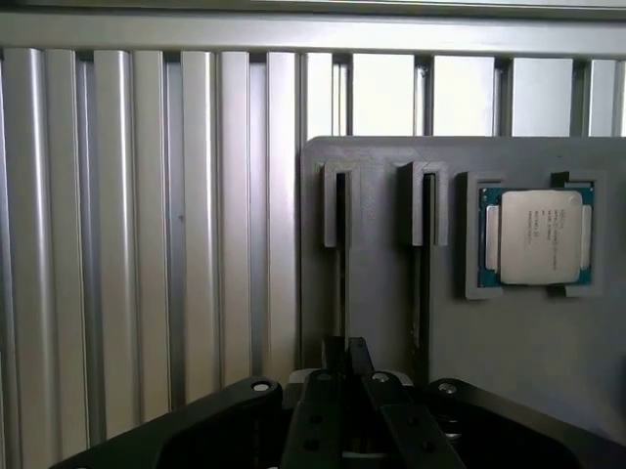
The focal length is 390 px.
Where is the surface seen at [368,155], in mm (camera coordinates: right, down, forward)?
(26, -39, 178)

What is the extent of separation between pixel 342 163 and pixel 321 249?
4.1cm

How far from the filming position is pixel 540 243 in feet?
0.557

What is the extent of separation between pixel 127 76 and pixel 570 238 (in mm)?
218

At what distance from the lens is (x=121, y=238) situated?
0.604 ft

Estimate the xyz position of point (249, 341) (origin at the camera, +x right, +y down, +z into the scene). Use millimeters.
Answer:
(-31, 50, 189)

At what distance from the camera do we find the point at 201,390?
18.9 cm

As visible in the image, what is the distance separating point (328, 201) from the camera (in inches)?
6.26

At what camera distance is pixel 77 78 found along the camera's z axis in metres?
0.180

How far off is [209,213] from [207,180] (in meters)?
0.016

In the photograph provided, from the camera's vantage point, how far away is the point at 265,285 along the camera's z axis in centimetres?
18.9

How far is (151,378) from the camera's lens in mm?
187

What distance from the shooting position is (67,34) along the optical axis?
17.7 centimetres

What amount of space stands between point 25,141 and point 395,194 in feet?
0.577

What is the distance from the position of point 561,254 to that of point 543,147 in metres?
0.052

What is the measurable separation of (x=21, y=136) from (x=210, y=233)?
3.93 inches

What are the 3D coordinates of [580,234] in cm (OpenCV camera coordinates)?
(12.0, -0.2, 17.1)

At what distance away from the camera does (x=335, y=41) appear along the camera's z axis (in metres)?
0.183
